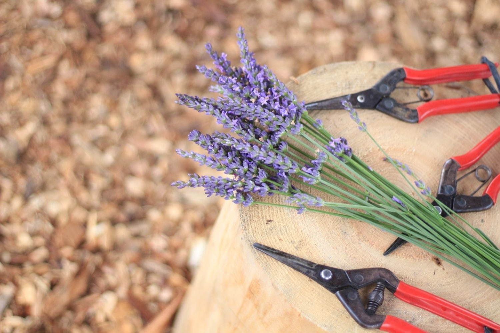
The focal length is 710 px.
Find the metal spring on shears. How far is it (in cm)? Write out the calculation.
Pixel: (478, 177)
Opposite edges: (457, 183), (491, 170)
Span in the image = sqrt((491 - 457)^2 + (183 - 170)^2) = 36 px
Physical span ≈ 3.2 cm
Depth = focal length * physical span / span in the image = 710 * 3.2 / 36 = 63.1 cm
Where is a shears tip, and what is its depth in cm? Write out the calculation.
Pixel: (289, 260)
Opposite edges: (252, 244), (315, 272)
Span in the image = sqrt((315 - 252)^2 + (272 - 244)^2) = 69 px
Physical span ≈ 5.4 cm
Depth = focal length * physical span / span in the image = 710 * 5.4 / 69 = 55.6 cm
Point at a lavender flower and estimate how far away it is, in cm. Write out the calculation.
Pixel: (305, 201)
Opposite edges: (285, 200), (324, 202)
Span in the image = sqrt((324 - 285)^2 + (202 - 200)^2) = 39 px
Physical span ≈ 2.9 cm
Depth = focal length * physical span / span in the image = 710 * 2.9 / 39 = 52.8 cm
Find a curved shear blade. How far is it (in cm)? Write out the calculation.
Pixel: (352, 98)
Opposite edges: (305, 107), (382, 96)
Span in the image = sqrt((382 - 305)^2 + (107 - 96)^2) = 78 px
Physical span ≈ 6.9 cm
Depth = focal length * physical span / span in the image = 710 * 6.9 / 78 = 62.8 cm
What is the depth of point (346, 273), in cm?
55.8
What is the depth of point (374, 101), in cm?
63.8
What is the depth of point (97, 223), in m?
0.827
